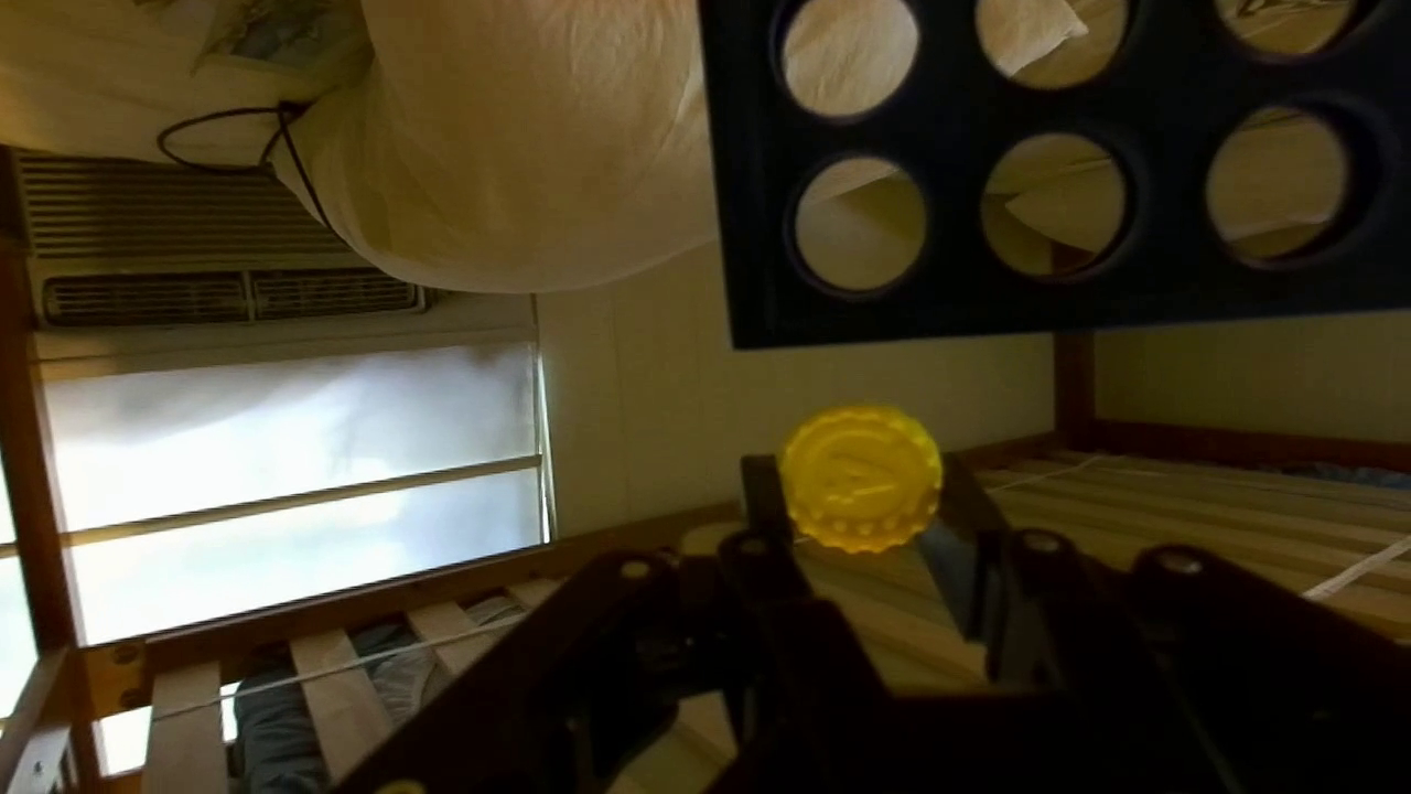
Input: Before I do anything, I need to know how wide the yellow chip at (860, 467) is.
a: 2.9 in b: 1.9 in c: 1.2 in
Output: c: 1.2 in
